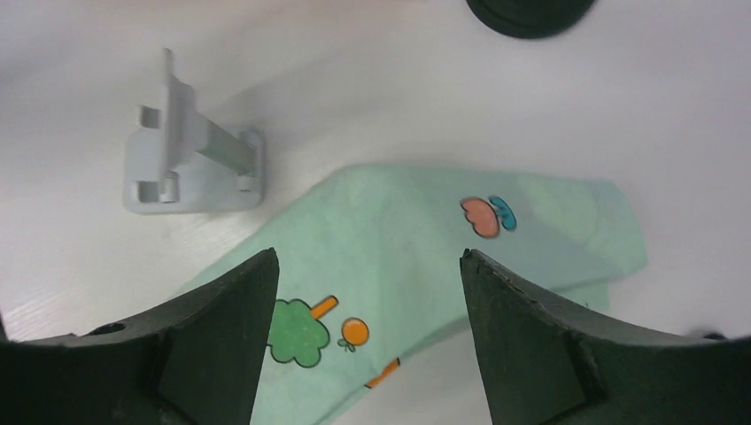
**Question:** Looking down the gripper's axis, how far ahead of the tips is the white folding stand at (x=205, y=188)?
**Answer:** Ignoring sideways offset, the white folding stand at (x=205, y=188) is ahead of the fingertips along the gripper's pointing direction by 4.9 inches.

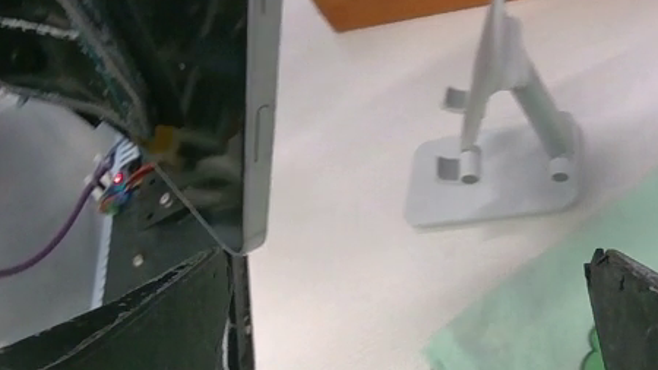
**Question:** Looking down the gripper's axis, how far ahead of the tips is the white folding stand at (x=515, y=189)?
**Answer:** Ignoring sideways offset, the white folding stand at (x=515, y=189) is ahead of the fingertips along the gripper's pointing direction by 6.3 inches.

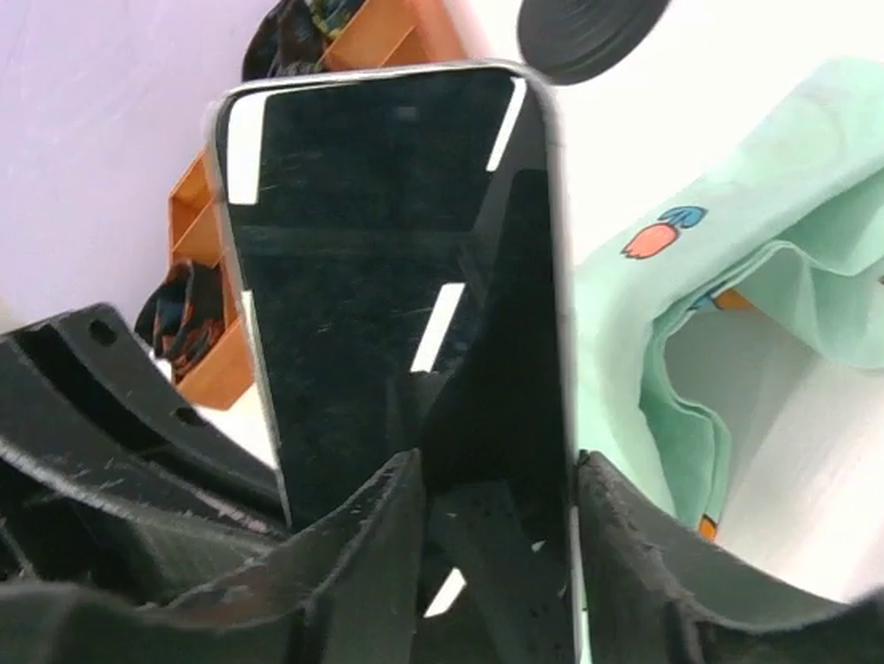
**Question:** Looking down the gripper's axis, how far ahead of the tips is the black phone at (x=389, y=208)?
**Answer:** Ignoring sideways offset, the black phone at (x=389, y=208) is ahead of the fingertips along the gripper's pointing direction by 1.2 inches.

